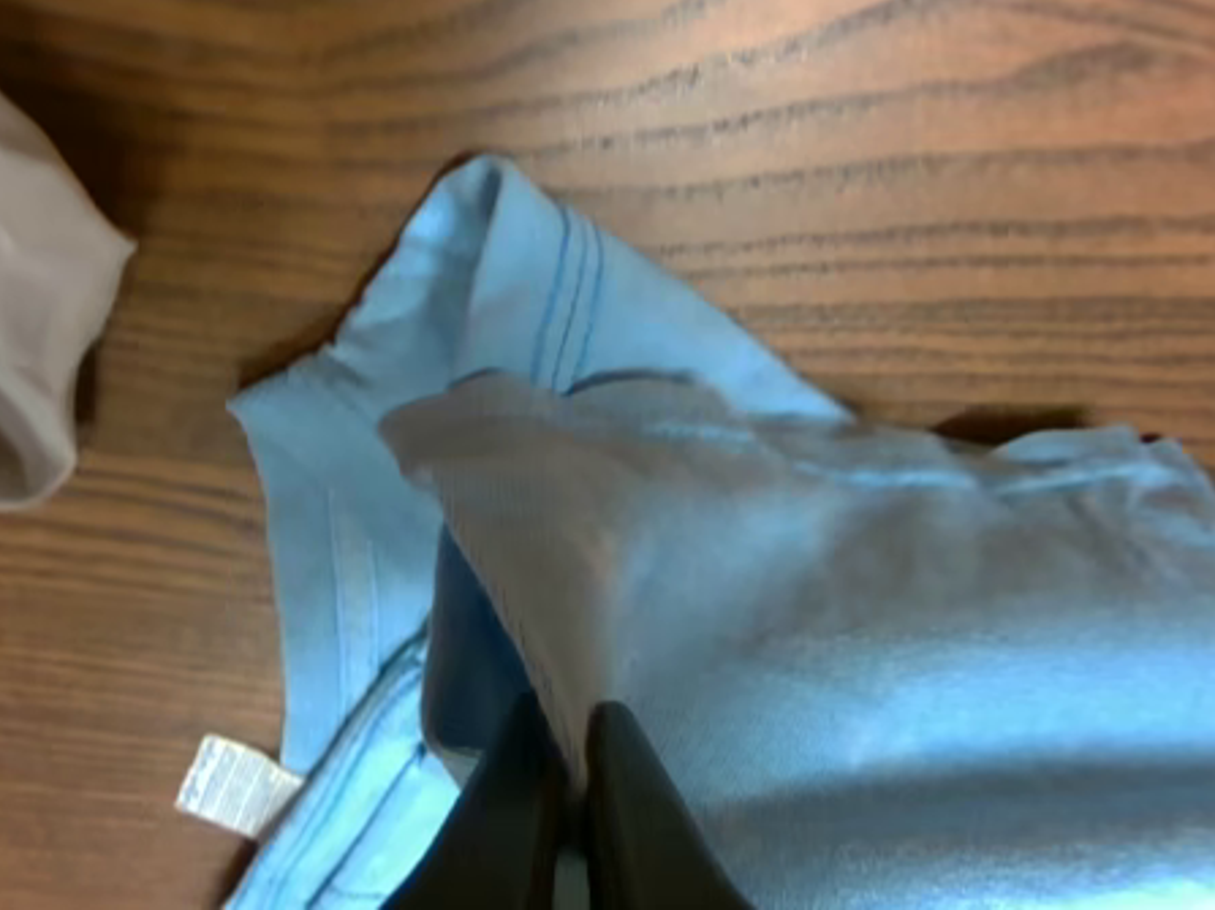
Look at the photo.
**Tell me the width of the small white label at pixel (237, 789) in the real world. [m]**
roughly 0.025 m

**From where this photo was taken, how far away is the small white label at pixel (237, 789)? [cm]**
roughly 22.8 cm

